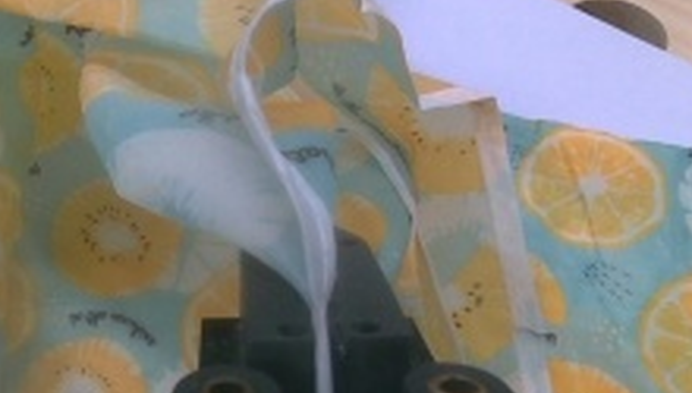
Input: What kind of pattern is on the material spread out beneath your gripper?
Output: A citrus and kiwi-like fruit print
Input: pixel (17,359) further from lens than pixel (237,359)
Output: yes
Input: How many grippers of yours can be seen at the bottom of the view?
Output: Just one
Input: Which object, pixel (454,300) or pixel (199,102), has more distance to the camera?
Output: pixel (454,300)
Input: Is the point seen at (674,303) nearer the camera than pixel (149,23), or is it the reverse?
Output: pixel (149,23)
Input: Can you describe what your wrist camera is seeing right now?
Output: Fabric with a fruit print in yellow, orange and blue-green fills most of the view, and part of it is folded up into a raised loop with a pale edge. My dark gripper is at the bottom, in front of the raised fabric. A plain white area shows at the upper right.
